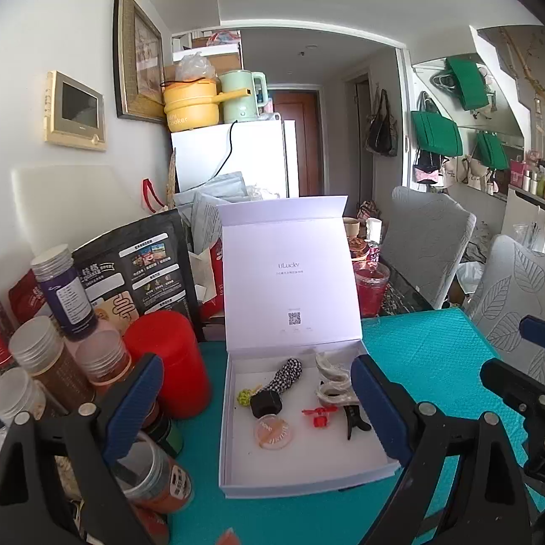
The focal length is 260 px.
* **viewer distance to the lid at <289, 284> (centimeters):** 42.1
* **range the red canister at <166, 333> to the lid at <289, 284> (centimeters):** 21.2
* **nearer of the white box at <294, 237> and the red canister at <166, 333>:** red canister
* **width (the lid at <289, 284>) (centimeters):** 22.1
